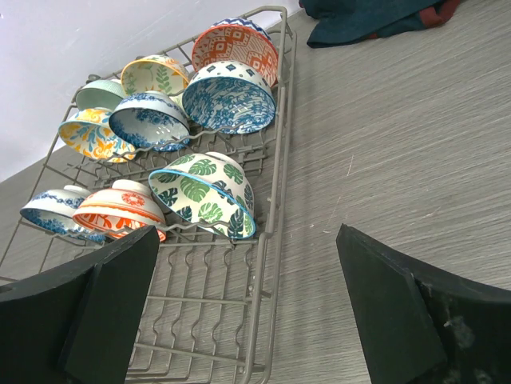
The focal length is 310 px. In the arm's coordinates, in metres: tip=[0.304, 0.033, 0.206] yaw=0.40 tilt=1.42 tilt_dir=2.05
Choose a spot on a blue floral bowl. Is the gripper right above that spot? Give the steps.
Blue floral bowl: pixel (148, 120)
Where the gripper would land: (346, 304)
Offset right in the picture ≈ -0.249 m
Offset up in the picture ≈ 0.288 m
Picture right, in the arm's axes = (cos(yaw), sin(yaw)) = (cos(0.40), sin(0.40)) = (0.921, 0.389)
Picture up, in the arm's axes = (-sin(yaw), cos(yaw)) = (-0.389, 0.921)
Move = offset right × picture right + offset up × picture up = -0.249 × (0.921, 0.389) + 0.288 × (-0.389, 0.921) = (-0.341, 0.168) m
Target = tip + move = (0.304, 0.033) + (-0.341, 0.168) = (-0.037, 0.201) m
Length of the move = √((-0.341)² + 0.168²) = 0.380 m
Lined up (within 0.02 m)? 0.380 ≥ 0.02, so no
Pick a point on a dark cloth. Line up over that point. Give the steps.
Dark cloth: pixel (348, 22)
Where the gripper would land: (346, 304)
Offset right in the picture ≈ 0.065 m
Offset up in the picture ≈ 0.362 m
Picture right, in the arm's axes = (cos(yaw), sin(yaw)) = (cos(0.40), sin(0.40)) = (0.921, 0.389)
Picture up, in the arm's axes = (-sin(yaw), cos(yaw)) = (-0.389, 0.921)
Move = offset right × picture right + offset up × picture up = 0.065 × (0.921, 0.389) + 0.362 × (-0.389, 0.921) = (-0.081, 0.359) m
Target = tip + move = (0.304, 0.033) + (-0.081, 0.359) = (0.223, 0.392) m
Length of the move = √((-0.081)² + 0.359²) = 0.368 m
Lined up before moving (within 0.02 m)? 0.368 ≥ 0.02, so no
